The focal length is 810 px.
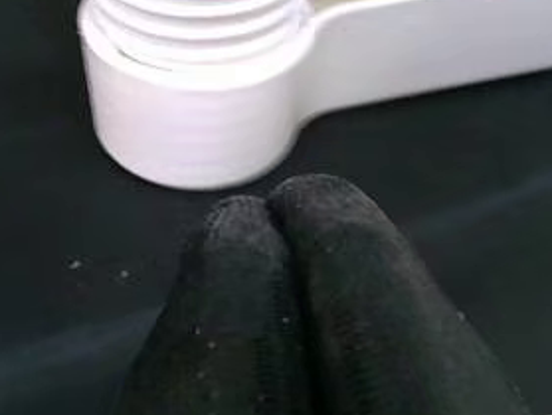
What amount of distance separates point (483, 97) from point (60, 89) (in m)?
0.125

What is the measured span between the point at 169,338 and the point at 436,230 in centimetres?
14.9

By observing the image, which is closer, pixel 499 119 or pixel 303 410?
pixel 303 410

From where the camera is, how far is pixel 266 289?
0.073 m

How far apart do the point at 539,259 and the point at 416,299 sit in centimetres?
17.4

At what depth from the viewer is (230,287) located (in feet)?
0.237

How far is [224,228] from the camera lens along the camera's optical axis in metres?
0.082

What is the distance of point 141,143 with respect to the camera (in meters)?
0.198

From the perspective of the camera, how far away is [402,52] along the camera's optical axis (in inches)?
8.63

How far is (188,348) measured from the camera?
6.7 centimetres

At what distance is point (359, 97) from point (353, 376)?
16.7cm

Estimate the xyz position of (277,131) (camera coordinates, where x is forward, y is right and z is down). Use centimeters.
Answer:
(20.3, 0.0, -1.9)

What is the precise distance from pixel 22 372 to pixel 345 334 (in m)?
0.127

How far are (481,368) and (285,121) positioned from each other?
14.3 cm

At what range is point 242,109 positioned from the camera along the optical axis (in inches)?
7.49

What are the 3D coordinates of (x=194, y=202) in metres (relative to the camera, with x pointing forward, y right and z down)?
(0.206, -0.021, -0.001)

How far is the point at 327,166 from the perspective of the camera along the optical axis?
0.709ft

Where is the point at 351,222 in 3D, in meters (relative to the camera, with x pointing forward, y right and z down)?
(0.081, 0.007, 0.001)

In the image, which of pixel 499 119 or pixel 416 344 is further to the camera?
pixel 499 119

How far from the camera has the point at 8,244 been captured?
193mm

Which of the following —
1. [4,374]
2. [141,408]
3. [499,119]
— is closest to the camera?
[141,408]

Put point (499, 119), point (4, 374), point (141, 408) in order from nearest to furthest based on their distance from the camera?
point (141, 408) → point (4, 374) → point (499, 119)
